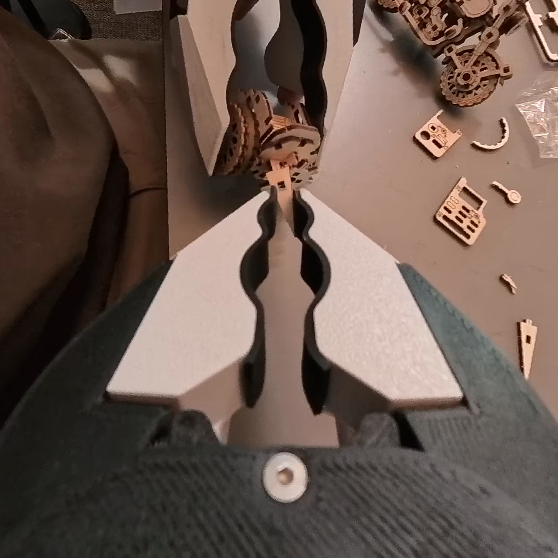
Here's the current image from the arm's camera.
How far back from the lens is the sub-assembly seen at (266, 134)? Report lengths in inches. 6.1 inches
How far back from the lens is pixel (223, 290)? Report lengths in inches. 3.4 inches
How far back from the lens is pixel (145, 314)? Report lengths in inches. 3.2 inches
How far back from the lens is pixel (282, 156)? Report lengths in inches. 6.3 inches
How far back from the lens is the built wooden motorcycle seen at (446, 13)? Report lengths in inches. 8.4 inches
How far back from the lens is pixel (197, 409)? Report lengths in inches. 2.7 inches
